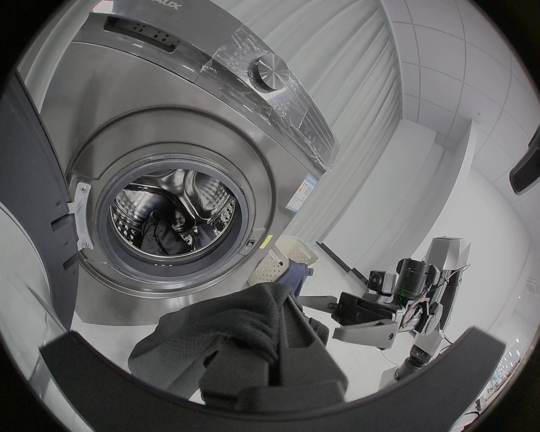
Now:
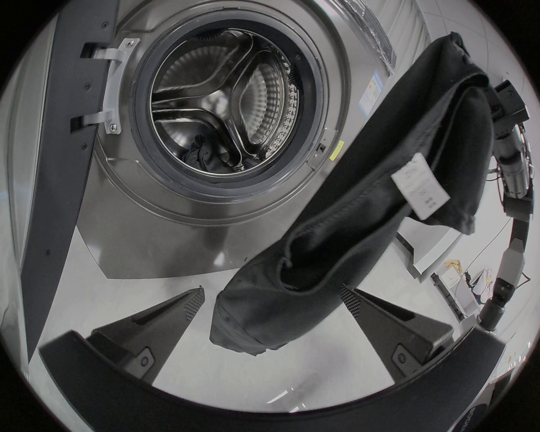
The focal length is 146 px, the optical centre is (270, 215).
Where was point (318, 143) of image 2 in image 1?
[247, 240]
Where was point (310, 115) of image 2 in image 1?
[238, 223]
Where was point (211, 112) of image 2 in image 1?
[168, 188]
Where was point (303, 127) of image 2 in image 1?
[234, 229]
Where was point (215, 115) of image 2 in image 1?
[171, 190]
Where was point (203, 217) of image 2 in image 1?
[157, 291]
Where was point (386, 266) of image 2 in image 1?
hidden
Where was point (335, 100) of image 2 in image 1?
[262, 209]
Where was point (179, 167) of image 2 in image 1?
[138, 257]
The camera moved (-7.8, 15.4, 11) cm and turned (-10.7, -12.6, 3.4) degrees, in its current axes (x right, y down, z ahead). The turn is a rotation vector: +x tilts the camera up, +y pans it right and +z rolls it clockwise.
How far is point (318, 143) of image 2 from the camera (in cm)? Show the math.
Same point in image 1: (247, 240)
Lens distortion: too large to triangulate
Estimated depth ≈ 29.3 cm
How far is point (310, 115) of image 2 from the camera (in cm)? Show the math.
Same point in image 1: (238, 223)
Lens distortion: too large to triangulate
Estimated depth ≈ 25.0 cm
